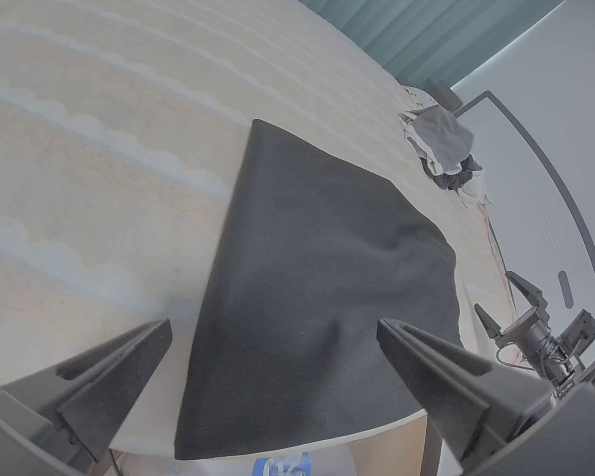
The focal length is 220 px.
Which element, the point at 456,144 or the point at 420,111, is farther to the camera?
the point at 420,111

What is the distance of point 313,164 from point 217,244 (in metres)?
0.106

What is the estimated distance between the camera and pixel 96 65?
0.095m

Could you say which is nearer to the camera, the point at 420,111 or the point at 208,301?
the point at 208,301

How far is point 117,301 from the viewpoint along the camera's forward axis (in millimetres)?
77

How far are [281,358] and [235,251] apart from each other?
0.059 metres

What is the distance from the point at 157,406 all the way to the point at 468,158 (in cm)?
84.5

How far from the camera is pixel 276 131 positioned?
0.560ft

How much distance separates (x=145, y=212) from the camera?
0.322 feet

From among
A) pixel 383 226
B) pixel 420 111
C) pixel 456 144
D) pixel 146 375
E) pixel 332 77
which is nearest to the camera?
pixel 146 375

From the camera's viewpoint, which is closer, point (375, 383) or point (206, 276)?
point (206, 276)

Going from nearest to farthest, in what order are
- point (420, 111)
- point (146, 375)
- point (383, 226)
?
point (146, 375) → point (383, 226) → point (420, 111)

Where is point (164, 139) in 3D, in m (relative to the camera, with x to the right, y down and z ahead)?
(-0.084, -0.062, 0.118)

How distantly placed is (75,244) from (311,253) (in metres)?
0.127

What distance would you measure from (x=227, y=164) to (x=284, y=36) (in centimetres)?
37.4

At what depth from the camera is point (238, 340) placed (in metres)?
0.096

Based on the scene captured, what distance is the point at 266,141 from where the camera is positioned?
15.8cm

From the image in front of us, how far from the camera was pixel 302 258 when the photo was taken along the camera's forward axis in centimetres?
13.4

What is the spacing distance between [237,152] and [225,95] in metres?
0.067

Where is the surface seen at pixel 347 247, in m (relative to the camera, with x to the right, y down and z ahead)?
(0.037, 0.007, 0.164)

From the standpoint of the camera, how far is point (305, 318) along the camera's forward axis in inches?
4.73

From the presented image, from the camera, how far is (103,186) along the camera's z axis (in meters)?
0.086

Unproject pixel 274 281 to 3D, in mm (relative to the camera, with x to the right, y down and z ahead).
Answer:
(-12, 23, 117)
